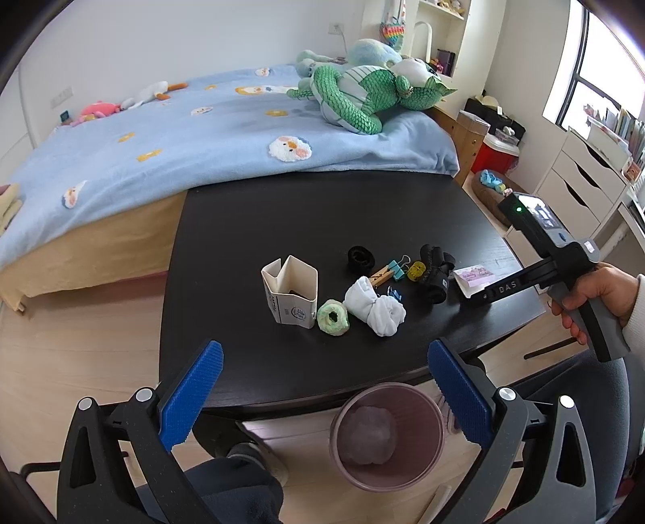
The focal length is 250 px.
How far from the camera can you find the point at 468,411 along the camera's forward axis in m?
0.068

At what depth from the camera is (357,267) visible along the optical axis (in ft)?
1.026

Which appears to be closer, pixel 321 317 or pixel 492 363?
pixel 321 317

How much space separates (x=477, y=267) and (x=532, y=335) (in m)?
0.747

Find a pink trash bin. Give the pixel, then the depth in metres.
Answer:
(387, 437), 0.488 metres

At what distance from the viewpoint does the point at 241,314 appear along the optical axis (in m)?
0.273

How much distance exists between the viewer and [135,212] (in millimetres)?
395

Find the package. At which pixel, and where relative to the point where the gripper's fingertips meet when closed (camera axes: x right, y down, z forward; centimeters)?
[474, 277], offset (21.1, -2.9, 17.8)

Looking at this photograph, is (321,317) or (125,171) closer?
(321,317)

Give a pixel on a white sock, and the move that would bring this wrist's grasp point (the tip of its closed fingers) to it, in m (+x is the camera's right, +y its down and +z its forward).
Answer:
[375, 307], offset (0.052, 0.001, 0.125)

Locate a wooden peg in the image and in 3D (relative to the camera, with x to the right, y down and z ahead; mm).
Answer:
[381,276], at (70, 4, 308)

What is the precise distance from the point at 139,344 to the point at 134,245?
12.45 inches

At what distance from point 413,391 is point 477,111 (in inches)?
68.17

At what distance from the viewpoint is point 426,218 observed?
408 mm

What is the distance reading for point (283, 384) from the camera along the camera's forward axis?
0.760ft

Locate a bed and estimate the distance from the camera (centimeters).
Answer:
[202,141], 44.3 centimeters

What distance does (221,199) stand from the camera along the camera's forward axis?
0.391 meters

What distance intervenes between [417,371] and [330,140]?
436 mm

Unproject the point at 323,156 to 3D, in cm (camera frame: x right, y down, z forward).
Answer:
(-0.4, -22.6, 44.2)

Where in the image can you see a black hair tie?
(360, 260)

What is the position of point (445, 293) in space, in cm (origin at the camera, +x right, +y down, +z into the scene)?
(14.7, 2.5, 28.1)

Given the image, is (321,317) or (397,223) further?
(397,223)

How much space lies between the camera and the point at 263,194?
40.5cm
